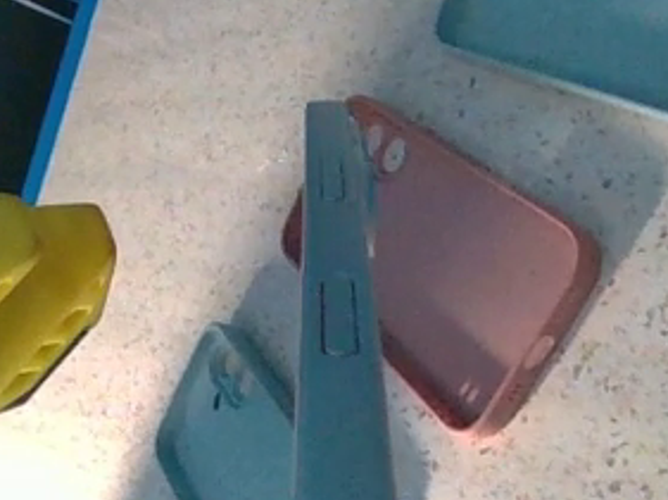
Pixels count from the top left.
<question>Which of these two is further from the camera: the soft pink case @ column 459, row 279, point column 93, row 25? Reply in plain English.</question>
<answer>Of the soft pink case @ column 459, row 279 and point column 93, row 25, the one with the larger depth is point column 93, row 25.</answer>
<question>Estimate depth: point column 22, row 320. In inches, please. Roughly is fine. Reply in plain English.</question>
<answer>The range from the camera to point column 22, row 320 is 9 inches.</answer>
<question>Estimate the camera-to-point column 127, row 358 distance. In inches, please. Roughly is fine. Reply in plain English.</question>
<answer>The camera is separated from point column 127, row 358 by 20 inches.</answer>
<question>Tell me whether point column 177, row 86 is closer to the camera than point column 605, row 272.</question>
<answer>No</answer>
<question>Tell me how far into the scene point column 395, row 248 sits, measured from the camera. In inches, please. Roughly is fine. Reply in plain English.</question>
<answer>In this image, the depth of point column 395, row 248 is roughly 14 inches.</answer>
